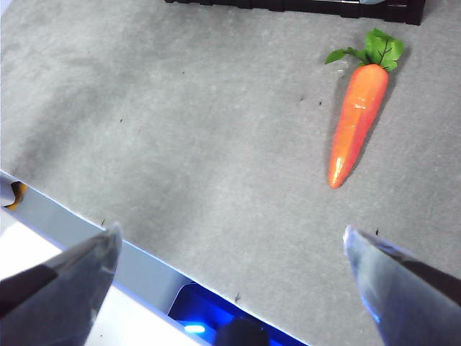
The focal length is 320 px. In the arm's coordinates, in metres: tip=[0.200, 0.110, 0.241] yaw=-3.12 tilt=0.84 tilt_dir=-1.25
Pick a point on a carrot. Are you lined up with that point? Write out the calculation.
Carrot: pixel (383, 50)
Going straight down, the gripper lands at: (303, 286)
Gap right in the image: about 0.112 m
Gap up in the image: about 0.244 m
Image right, in the arm's axes = (cos(yaw), sin(yaw)) = (cos(-3.12), sin(-3.12)) = (-1.000, -0.022)
Image up, in the arm's axes = (-sin(yaw), cos(yaw)) = (0.022, -1.000)
Move = gap right * image right + gap up * image up = 0.112 * (-1.000, -0.022) + 0.244 * (0.022, -1.000) = (-0.107, -0.246) m
New position = tip + move = (0.200, 0.110) + (-0.107, -0.246) = (0.093, -0.136) m
Length of the move = sqrt((-0.107)^2 + (-0.246)^2) = 0.268 m
Lined up (within 0.02 m)? 0.268 >= 0.02, so no
